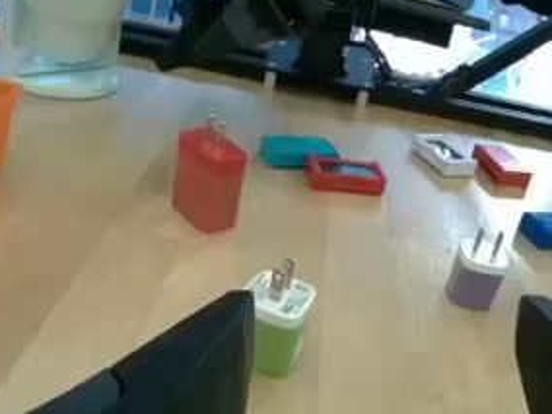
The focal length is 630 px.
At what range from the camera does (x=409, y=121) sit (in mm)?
703

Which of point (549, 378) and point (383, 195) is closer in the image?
point (549, 378)

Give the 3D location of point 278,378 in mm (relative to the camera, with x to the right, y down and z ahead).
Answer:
(2, 85, 314)

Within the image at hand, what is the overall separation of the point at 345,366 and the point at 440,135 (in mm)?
380

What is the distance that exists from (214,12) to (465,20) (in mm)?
574

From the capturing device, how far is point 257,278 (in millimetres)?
320

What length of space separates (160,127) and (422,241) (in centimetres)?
25.4

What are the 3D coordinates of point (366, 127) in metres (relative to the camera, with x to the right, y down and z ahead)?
(0.096, -0.084, 0.659)

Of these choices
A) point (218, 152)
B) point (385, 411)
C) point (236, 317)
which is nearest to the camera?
point (236, 317)

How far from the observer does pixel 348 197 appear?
0.506m

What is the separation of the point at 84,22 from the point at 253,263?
29.8 cm

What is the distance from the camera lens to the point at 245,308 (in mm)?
100

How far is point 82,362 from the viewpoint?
0.305 metres

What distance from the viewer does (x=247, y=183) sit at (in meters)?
0.498

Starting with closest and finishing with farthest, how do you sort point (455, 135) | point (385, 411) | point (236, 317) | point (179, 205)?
point (236, 317)
point (385, 411)
point (179, 205)
point (455, 135)

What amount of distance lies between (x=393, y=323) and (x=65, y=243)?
0.202 meters

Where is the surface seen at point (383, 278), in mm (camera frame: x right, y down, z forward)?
(71, 47, 409)

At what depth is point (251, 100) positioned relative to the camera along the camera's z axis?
670mm

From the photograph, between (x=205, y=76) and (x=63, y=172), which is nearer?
(x=63, y=172)

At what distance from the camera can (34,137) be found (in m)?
0.507

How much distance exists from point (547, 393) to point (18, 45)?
0.591m

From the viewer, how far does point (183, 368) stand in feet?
0.250

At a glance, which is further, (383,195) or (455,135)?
(455,135)
